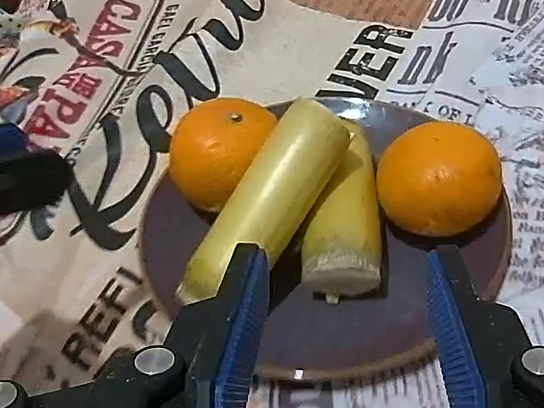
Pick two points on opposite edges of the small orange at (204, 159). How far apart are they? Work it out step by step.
Actual size ≈ 6.0 cm
Endpoints: (182, 194), (242, 99)
Size in pixels = √((242 - 182)² + (194 - 99)²) = 112 px
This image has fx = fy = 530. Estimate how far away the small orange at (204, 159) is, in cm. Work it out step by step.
Depth = focal length × actual size / size in pixels = 530 × 6.0 / 112 = 28.4 cm
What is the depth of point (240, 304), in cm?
9.6
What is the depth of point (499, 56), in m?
0.37
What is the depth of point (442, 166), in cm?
25.0
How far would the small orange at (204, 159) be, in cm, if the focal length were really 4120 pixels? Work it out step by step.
Depth = focal length × actual size / size in pixels = 4120 × 6.0 / 112 = 220.7 cm
